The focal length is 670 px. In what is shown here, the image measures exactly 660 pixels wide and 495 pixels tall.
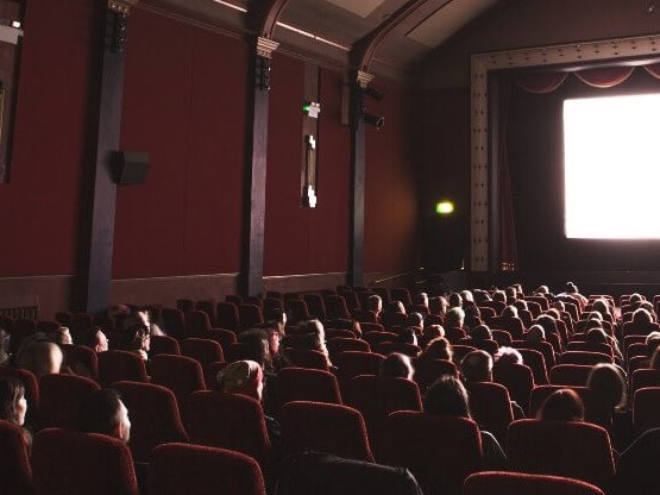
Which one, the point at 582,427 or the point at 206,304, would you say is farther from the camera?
the point at 206,304

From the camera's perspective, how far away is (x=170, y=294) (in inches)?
401

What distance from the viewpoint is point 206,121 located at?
10.8 m

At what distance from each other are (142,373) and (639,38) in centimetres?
1320

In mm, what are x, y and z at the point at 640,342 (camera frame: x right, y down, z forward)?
(3047, 928, 6391)

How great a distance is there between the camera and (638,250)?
49.2ft

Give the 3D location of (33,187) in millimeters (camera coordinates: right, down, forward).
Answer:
(-3709, -754, 8561)

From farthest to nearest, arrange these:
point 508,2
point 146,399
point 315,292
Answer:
point 508,2, point 315,292, point 146,399

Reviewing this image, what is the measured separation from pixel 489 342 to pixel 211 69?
7.27m

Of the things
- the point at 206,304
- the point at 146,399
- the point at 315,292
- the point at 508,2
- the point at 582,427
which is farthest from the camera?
the point at 508,2

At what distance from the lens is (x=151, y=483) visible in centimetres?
216

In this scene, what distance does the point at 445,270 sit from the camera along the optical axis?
51.3 ft

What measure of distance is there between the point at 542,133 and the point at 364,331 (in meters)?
10.2

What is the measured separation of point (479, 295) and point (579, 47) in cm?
687

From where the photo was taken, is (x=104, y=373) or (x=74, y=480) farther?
(x=104, y=373)

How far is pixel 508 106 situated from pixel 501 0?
7.88 ft

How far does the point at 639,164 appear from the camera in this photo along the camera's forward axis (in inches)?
566

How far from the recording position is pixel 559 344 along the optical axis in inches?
257

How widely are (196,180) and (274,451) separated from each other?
8026 millimetres

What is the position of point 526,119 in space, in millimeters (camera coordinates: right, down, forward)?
(4740, -3088, 15856)

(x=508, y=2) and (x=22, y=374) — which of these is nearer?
(x=22, y=374)

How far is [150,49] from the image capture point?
32.6 feet

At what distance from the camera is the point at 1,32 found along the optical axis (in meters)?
8.07
